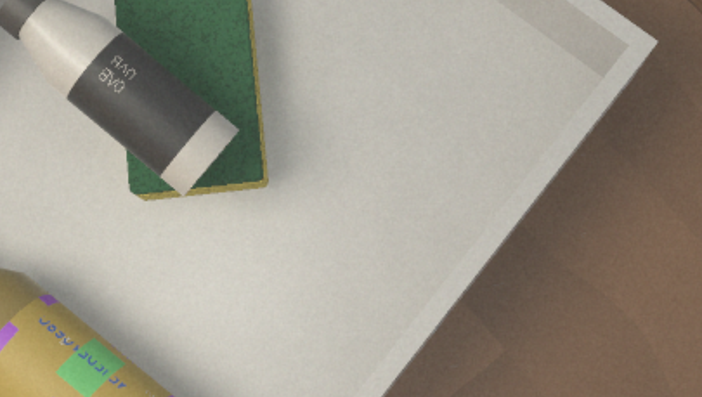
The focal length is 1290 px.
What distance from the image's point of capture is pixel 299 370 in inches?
26.49

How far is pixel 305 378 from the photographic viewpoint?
672mm

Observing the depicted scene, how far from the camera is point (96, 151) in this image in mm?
695

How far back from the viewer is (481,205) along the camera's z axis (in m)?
0.680

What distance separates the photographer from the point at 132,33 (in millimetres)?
673

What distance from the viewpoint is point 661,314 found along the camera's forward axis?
670 mm

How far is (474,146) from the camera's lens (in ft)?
2.246

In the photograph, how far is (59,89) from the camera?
623mm
